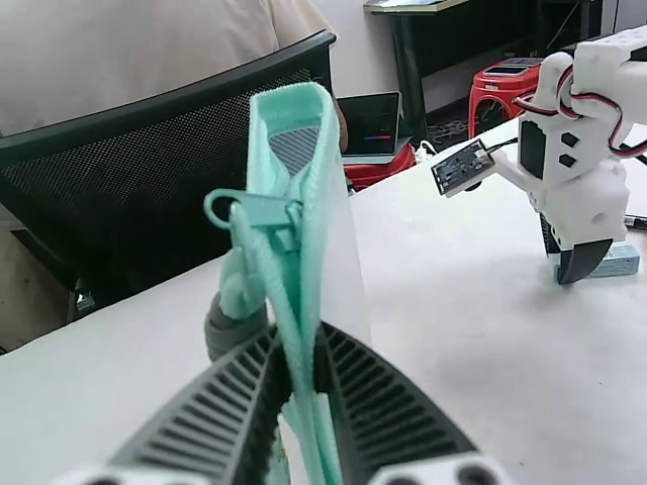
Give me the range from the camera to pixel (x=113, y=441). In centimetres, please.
32.6
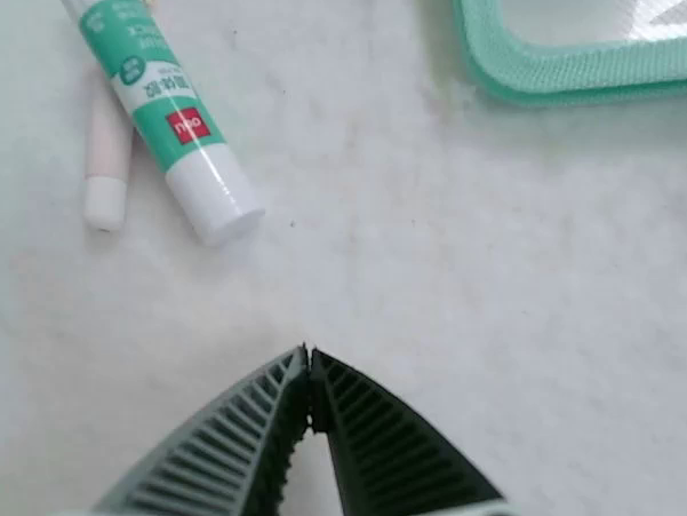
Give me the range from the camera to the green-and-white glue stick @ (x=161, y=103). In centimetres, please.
17.3
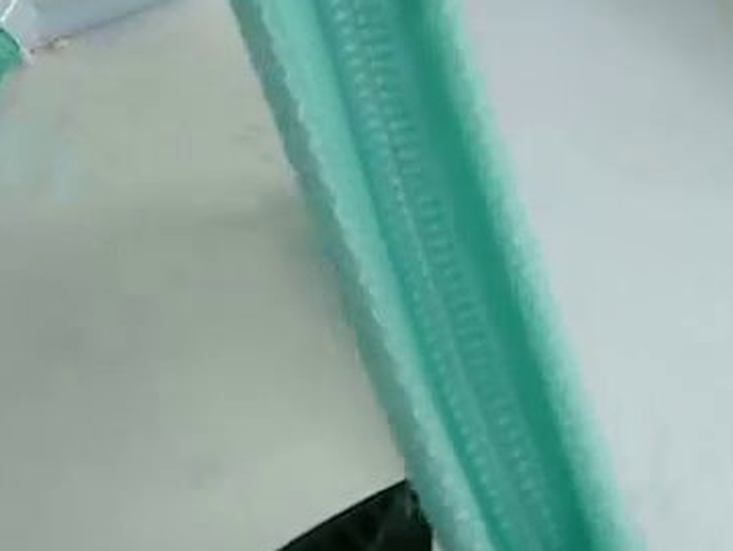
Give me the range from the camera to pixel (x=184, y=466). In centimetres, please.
27.1
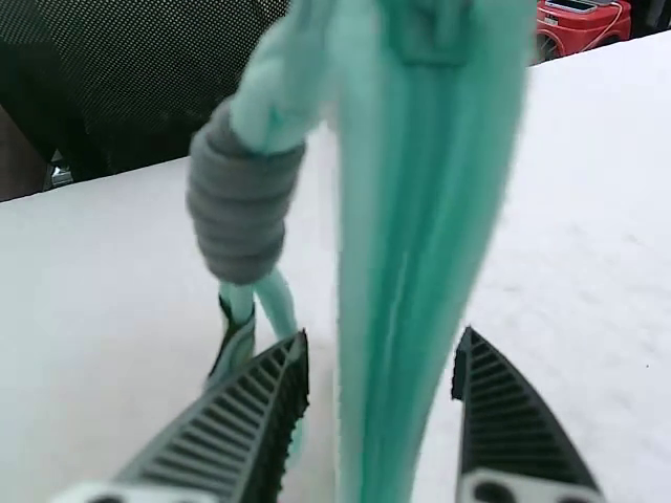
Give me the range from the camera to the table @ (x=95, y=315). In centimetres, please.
32.4
